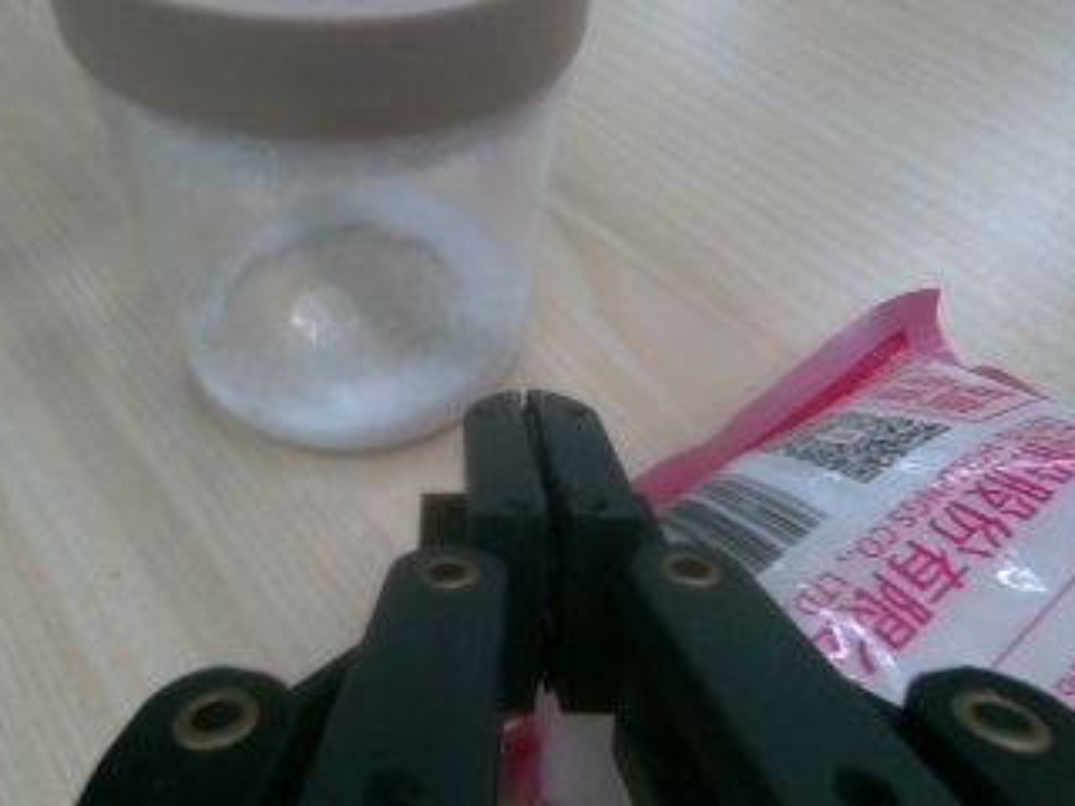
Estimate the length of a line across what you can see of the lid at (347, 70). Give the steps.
Real size ≈ 6.2 cm
Edges: (89, 70), (562, 70)
Size in pixels = 562 - 89 = 473 px
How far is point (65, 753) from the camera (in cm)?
11.5
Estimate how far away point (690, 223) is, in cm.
20.3
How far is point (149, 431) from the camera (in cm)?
15.0
